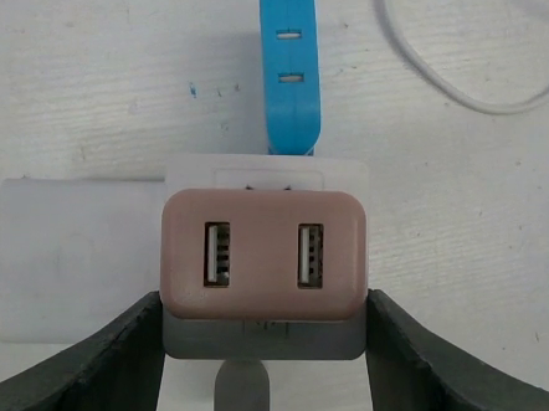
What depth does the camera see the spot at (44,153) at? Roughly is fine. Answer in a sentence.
The distance from the camera to the spot at (44,153) is 0.20 m.
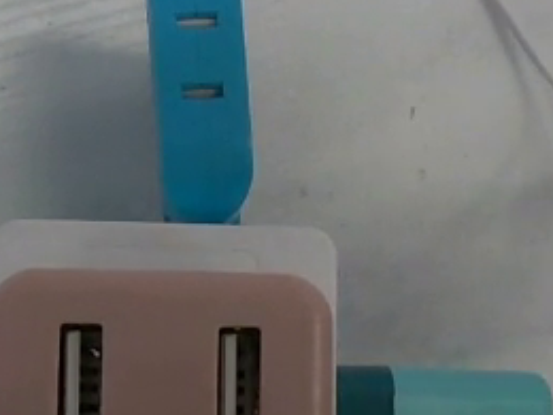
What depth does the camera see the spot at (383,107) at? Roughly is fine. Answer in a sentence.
The distance from the camera to the spot at (383,107) is 0.25 m.
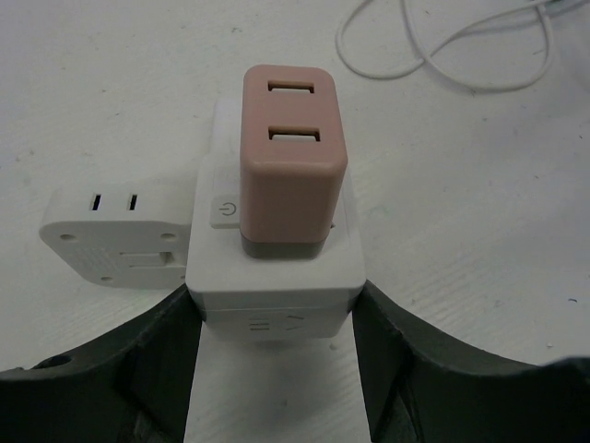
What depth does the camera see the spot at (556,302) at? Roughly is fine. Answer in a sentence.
The distance from the camera to the spot at (556,302) is 0.21 m.
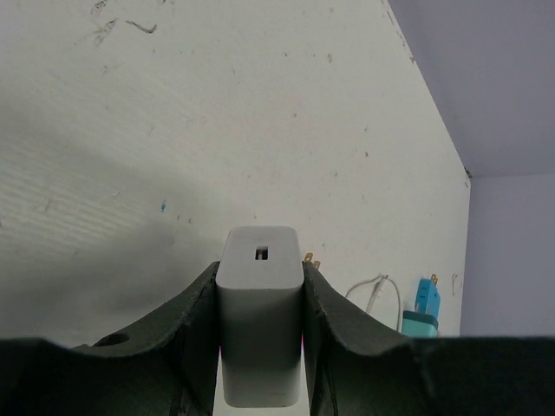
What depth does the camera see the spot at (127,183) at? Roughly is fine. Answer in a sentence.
The distance from the camera to the spot at (127,183) is 0.16 m.
